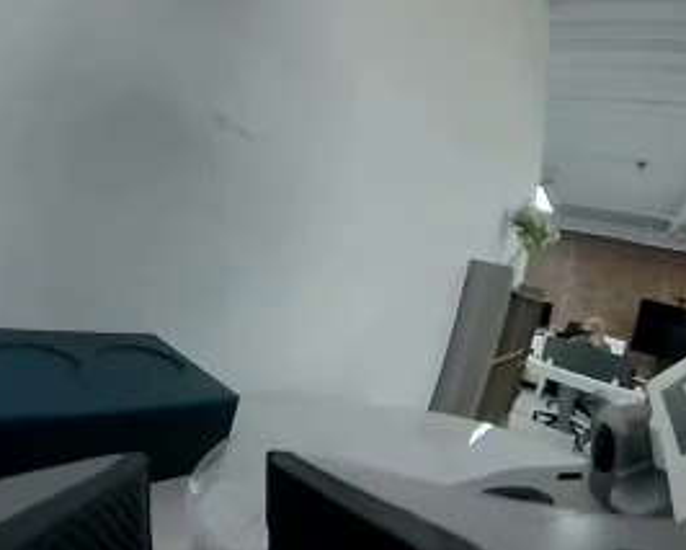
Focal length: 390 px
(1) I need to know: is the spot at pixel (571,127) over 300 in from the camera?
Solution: no
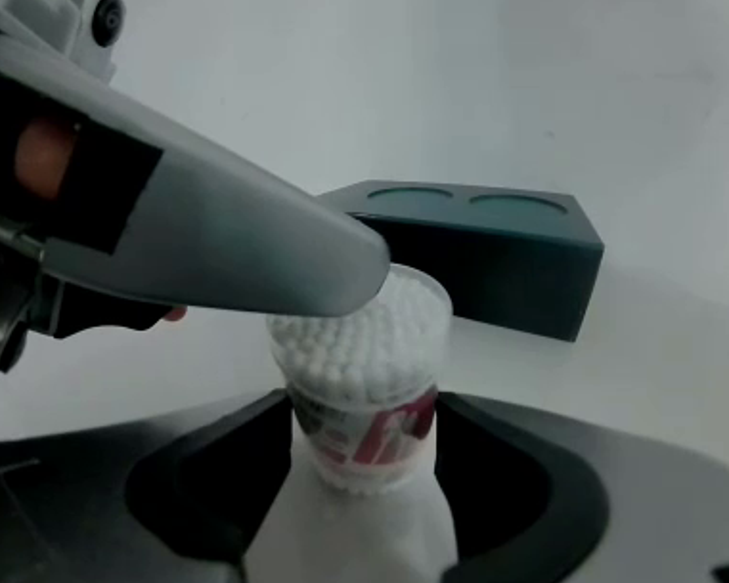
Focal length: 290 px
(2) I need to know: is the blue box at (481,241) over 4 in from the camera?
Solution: yes
